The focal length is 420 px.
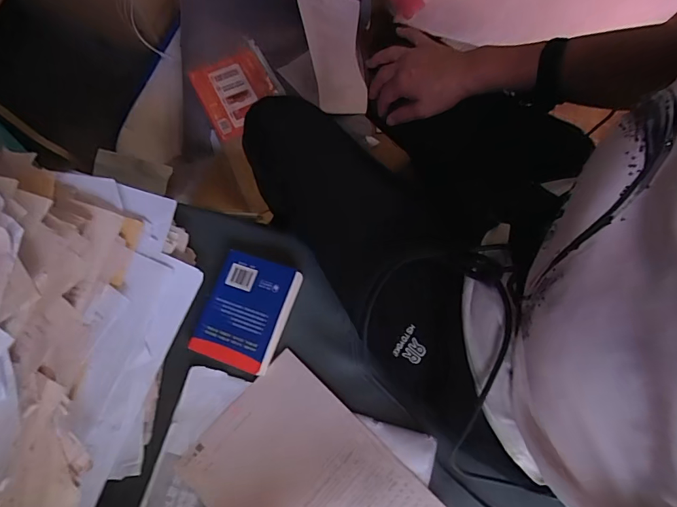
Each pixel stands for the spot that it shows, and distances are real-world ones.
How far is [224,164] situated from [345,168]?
1.447 feet

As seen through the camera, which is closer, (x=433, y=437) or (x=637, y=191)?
(x=637, y=191)

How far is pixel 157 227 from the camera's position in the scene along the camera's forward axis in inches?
19.44

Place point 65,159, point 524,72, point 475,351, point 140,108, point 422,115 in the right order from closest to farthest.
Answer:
point 475,351, point 524,72, point 422,115, point 65,159, point 140,108

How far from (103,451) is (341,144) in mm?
427

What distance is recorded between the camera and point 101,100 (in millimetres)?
1227

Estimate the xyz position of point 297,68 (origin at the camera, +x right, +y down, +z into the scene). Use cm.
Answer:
(-8.9, -40.8, 92.5)

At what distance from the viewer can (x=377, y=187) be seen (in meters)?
0.52

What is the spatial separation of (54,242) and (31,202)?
1.81 inches

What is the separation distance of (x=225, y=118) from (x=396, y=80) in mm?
468

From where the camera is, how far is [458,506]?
1.473ft

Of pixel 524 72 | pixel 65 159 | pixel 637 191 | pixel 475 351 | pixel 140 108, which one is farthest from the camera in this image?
pixel 140 108

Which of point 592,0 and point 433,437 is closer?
point 433,437

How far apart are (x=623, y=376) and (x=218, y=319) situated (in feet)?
1.33

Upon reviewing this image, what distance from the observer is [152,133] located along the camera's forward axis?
3.564 feet

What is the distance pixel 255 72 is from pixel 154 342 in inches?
24.70

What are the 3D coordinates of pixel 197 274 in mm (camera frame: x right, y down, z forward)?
(-166, 25, 497)

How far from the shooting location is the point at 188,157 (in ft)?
2.98

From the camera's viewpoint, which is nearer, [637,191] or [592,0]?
[637,191]

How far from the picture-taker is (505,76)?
18.34 inches

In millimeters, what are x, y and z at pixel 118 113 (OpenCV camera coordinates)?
(-665, -423, 1268)

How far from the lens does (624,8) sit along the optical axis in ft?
3.27

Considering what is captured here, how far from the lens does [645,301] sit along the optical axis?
192 millimetres
